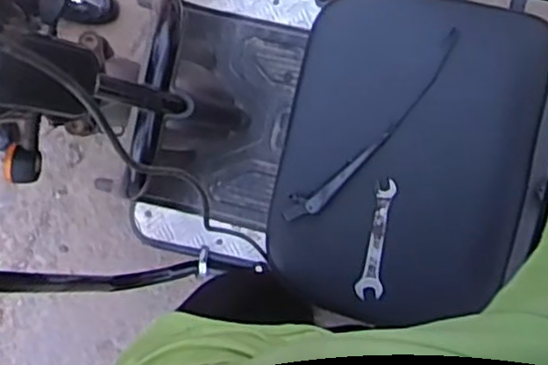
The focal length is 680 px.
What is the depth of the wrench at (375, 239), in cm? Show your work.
Edge pixels: (380, 181), (364, 299)
True size parallel to the image plane ≈ 16.6 cm
Size in pixels = √((380 − 364)² + (299 − 181)²) = 119 px
Distance = focal length × true size / size in pixels = 680 × 16.6 / 119 = 94.9 cm
